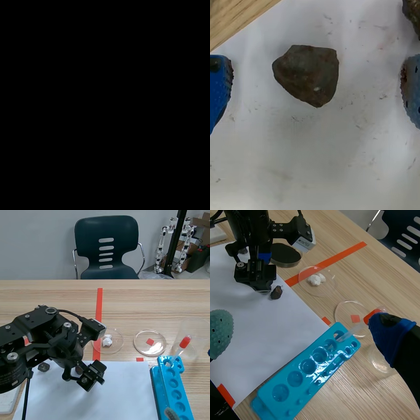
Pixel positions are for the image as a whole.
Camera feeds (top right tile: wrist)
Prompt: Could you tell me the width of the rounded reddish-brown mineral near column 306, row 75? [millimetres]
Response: 25 millimetres.

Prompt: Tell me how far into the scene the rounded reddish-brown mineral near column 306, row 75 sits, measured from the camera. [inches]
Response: 3.9 inches.

